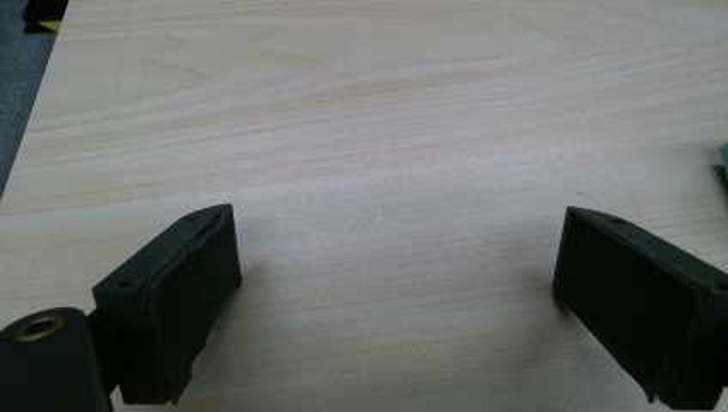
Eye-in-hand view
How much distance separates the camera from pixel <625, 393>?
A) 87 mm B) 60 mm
A) 87 mm
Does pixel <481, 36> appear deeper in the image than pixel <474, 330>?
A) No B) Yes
B) Yes
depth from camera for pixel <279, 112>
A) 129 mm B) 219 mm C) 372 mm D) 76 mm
A) 129 mm
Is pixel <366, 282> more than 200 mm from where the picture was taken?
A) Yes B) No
B) No
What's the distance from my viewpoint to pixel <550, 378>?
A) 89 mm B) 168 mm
A) 89 mm
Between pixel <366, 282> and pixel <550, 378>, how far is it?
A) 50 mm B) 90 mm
A) 50 mm
